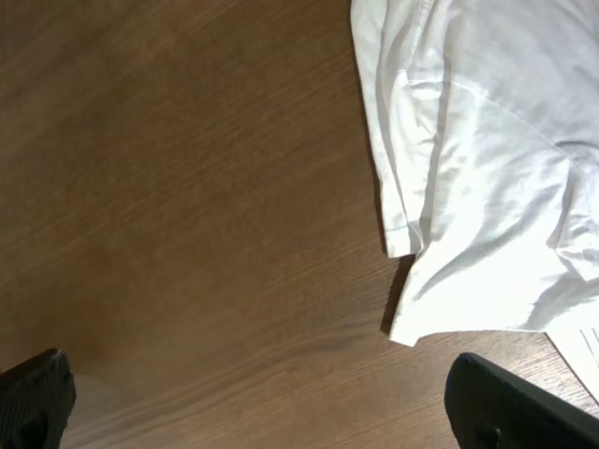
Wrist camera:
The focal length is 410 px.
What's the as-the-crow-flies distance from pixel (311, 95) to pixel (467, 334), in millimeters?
221

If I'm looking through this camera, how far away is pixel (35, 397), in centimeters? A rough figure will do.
7

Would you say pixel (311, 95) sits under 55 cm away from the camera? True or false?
true

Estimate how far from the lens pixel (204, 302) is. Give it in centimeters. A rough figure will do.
33

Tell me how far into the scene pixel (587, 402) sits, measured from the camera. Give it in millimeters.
330

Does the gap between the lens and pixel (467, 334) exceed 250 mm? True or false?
true

